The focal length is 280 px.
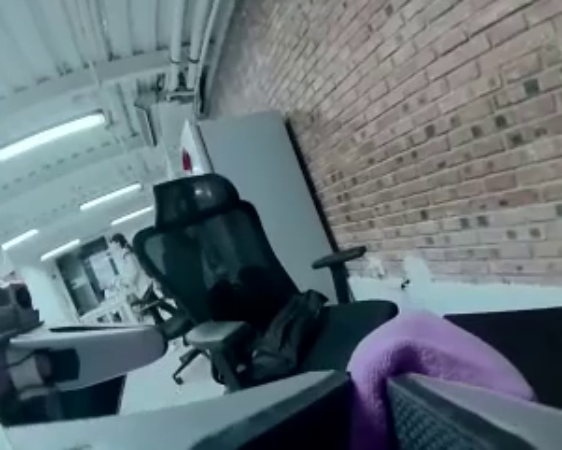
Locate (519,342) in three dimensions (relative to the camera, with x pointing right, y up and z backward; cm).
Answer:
(41.9, -22.0, -36.5)

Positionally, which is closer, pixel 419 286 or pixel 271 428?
pixel 271 428

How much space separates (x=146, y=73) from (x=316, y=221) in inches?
90.82

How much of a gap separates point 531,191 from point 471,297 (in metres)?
0.510

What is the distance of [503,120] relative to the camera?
23.52 inches

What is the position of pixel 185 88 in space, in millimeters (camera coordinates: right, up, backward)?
(-1016, 1365, -2834)

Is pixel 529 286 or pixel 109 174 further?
pixel 109 174

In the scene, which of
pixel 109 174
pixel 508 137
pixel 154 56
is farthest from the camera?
pixel 109 174

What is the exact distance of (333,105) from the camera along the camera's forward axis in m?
1.280

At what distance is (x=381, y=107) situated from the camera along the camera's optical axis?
3.309 feet

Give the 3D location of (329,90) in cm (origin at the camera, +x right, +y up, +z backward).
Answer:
(20.3, 63.9, -126.7)

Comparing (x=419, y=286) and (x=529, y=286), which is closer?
(x=529, y=286)

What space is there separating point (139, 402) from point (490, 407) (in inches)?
102.88

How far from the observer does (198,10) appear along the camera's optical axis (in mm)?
1813

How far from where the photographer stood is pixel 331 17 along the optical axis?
3.528ft

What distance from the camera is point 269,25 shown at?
5.061 feet

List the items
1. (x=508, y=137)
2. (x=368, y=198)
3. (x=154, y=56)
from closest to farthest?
(x=508, y=137), (x=368, y=198), (x=154, y=56)

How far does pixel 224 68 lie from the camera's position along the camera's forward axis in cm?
244.2

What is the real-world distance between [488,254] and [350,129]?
80.9cm

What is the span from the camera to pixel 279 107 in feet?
5.812

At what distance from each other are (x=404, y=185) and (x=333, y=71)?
2.040 ft

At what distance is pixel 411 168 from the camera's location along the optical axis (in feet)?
3.217

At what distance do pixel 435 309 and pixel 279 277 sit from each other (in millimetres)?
722
